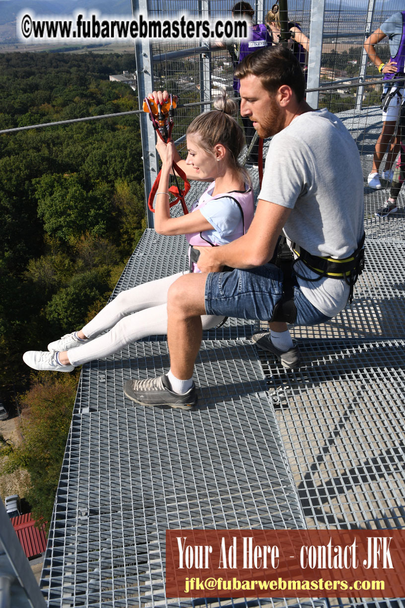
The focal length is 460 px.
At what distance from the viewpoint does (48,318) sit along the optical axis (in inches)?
966

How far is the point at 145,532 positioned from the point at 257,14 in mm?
6465

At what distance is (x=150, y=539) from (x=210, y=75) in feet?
15.9

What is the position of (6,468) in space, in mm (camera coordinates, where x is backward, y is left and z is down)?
(-22094, 9380, 7862)

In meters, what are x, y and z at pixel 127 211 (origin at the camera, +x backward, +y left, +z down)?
(-32.16, 5.19, -6.44)

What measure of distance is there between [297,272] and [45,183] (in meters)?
34.2

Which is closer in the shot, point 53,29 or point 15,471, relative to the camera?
point 53,29

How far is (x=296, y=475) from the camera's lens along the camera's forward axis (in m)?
1.90

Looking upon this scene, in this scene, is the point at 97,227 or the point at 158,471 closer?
the point at 158,471

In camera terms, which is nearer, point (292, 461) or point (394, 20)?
point (292, 461)

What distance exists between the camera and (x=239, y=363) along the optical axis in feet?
8.23

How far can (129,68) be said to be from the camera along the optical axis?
52.0 meters

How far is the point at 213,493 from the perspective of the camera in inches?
72.5

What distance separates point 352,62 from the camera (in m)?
7.22

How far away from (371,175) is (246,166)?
130 centimetres

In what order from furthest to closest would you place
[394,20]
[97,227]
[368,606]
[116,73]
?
[116,73] > [97,227] > [394,20] > [368,606]

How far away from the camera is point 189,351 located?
200 centimetres

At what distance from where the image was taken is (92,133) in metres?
41.3

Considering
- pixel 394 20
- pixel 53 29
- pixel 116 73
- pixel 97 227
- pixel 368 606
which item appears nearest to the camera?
pixel 368 606

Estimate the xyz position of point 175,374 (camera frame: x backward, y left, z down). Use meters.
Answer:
(-2.09, 0.12, 0.32)

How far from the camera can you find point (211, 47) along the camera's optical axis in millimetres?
4883

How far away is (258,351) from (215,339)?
0.89 ft

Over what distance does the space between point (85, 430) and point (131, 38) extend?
269cm
